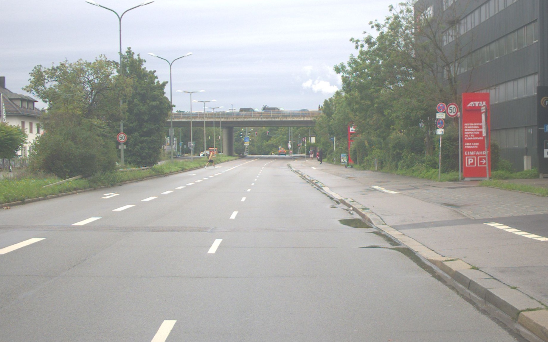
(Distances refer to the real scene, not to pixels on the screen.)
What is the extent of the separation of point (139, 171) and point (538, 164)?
887 inches

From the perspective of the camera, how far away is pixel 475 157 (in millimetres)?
41400

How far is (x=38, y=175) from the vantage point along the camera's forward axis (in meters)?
38.8

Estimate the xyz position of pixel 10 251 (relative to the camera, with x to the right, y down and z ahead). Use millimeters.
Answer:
(-4025, 1216, 15593)

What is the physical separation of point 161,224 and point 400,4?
35777 millimetres

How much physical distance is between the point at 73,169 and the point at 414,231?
2471 cm

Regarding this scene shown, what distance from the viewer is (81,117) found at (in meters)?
43.8

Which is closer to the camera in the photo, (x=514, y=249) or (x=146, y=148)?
(x=514, y=249)

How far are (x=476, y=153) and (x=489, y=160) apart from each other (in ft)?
1.92

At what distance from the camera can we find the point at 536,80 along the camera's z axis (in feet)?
145

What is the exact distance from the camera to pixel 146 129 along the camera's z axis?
216ft

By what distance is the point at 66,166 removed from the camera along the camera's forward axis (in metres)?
41.5

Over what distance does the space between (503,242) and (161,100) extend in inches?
2006

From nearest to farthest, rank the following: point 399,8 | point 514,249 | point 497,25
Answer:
point 514,249 < point 497,25 < point 399,8

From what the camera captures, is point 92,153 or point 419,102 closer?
point 92,153

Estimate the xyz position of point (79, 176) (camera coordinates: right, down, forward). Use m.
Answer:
(-7.57, 0.22, 39.66)

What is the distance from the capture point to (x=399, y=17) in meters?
56.3

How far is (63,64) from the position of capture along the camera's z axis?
160 ft

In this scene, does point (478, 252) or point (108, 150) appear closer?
point (478, 252)

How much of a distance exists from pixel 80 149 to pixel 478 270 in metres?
31.1

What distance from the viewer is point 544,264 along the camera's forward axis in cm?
1250

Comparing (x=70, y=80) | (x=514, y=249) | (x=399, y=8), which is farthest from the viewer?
(x=399, y=8)

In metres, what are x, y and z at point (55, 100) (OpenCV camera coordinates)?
(-10.32, -3.31, 48.32)
